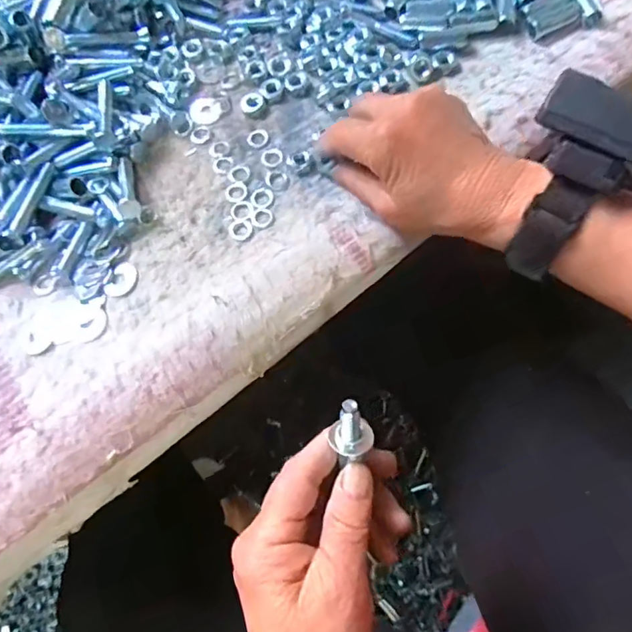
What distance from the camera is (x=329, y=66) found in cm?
36.9

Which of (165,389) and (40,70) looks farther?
(40,70)

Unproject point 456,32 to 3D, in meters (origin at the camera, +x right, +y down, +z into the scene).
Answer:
(0.100, -0.201, 0.364)

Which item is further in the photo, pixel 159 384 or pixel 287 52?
pixel 287 52

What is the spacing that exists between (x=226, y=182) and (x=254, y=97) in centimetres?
7.0

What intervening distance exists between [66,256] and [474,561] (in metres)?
0.38

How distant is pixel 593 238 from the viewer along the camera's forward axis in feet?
0.83

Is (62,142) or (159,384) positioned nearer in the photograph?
(159,384)

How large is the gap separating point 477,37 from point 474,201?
174 mm

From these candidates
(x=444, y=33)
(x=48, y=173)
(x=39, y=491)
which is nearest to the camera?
(x=39, y=491)

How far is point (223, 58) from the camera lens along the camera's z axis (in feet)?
1.25

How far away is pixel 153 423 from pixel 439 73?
30.1cm

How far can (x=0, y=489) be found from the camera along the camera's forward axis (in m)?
0.27

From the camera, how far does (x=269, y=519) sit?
224 millimetres

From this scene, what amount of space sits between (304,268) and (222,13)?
227 mm

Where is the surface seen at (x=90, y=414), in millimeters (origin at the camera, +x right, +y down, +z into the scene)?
(-123, 54, 278)

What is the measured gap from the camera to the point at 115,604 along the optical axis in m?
0.51

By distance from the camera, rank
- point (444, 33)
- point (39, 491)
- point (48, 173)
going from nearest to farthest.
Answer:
point (39, 491), point (48, 173), point (444, 33)

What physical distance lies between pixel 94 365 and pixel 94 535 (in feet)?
1.02

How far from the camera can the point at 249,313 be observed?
0.30 m

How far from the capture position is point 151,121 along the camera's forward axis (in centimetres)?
35.7

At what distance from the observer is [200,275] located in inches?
12.45

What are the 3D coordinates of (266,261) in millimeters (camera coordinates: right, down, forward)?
(-30, -33, 312)
